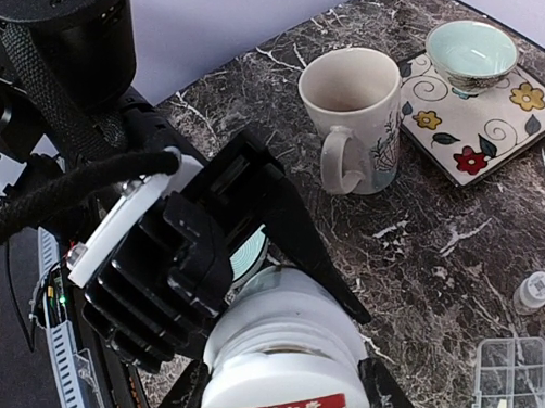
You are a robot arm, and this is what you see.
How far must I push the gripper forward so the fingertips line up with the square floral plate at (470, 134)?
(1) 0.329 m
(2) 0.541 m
(1) 0.329 m
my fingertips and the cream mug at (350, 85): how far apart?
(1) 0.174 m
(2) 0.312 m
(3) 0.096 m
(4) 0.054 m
(2) 0.312 m
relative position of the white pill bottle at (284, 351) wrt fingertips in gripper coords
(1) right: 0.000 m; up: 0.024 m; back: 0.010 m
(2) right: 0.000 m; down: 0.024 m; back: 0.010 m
(1) right: 0.000 m; up: 0.024 m; back: 0.010 m
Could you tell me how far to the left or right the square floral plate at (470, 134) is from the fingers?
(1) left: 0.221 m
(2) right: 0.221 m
(2) right: 0.221 m
